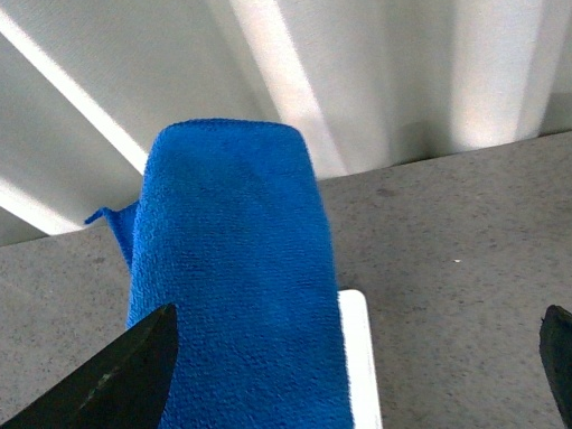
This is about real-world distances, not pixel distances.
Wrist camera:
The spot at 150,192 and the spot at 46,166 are 26.2 cm apart.
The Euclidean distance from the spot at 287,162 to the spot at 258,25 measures 9.6 cm.
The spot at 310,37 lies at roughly 28.2 cm from the camera.
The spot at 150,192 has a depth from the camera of 22.0 cm.
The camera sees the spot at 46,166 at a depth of 42.8 cm.
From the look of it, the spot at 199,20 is 33.4 cm from the camera.
